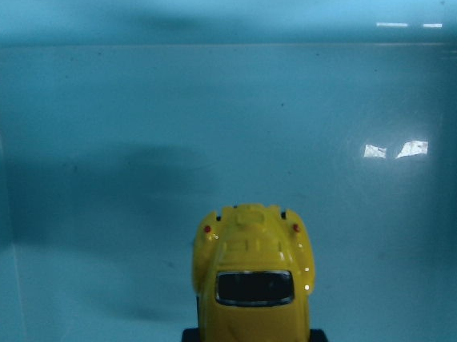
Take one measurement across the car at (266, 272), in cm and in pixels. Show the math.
Real size ~ 4.3 cm
Edge pixels: (192, 272), (314, 272)
Size in the image = 314 - 192 = 122 px
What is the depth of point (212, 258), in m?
0.126
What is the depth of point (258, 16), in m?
0.147
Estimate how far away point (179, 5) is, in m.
0.129
